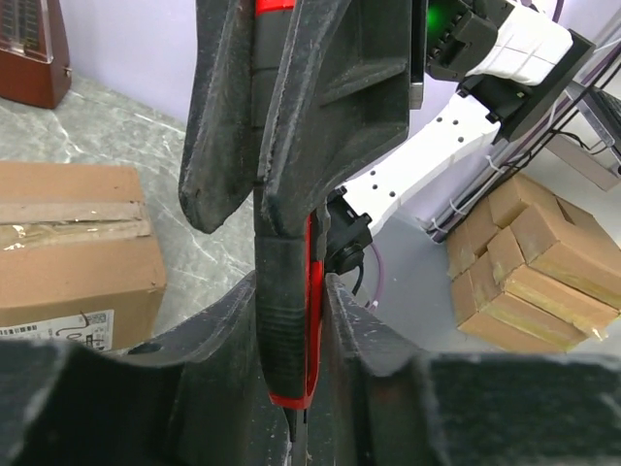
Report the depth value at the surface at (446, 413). 1.3 inches
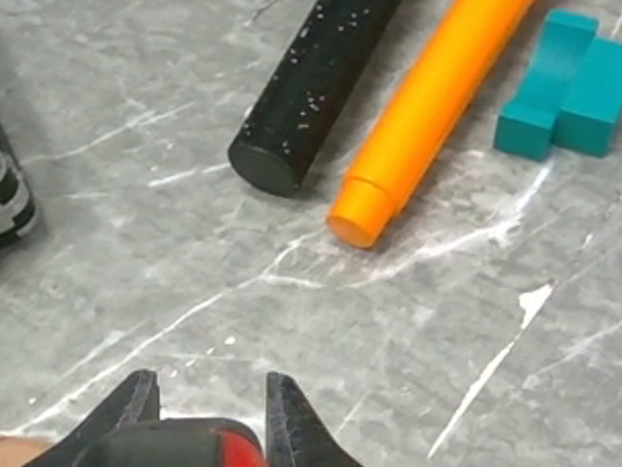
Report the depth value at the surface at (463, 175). 15.9 inches
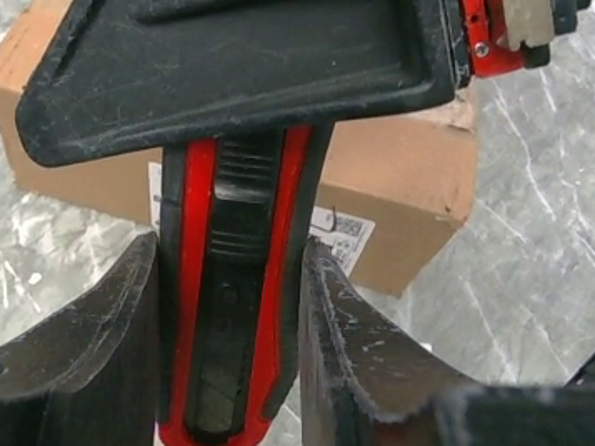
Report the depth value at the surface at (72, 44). 4.4 inches
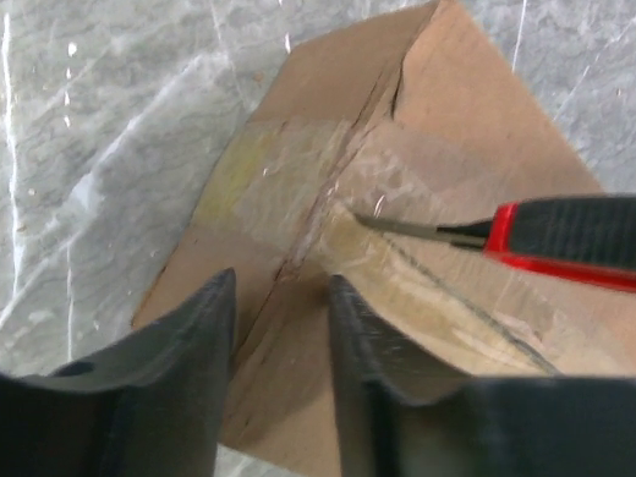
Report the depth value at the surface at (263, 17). 9.1 inches
